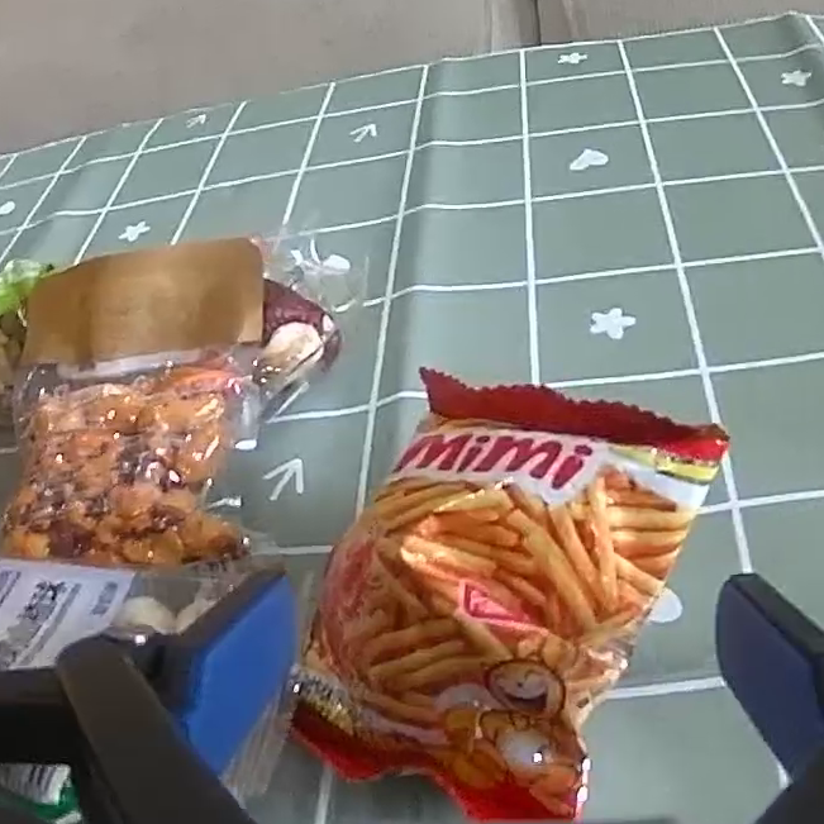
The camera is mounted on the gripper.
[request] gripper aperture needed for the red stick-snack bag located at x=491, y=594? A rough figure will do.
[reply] 6 centimeters
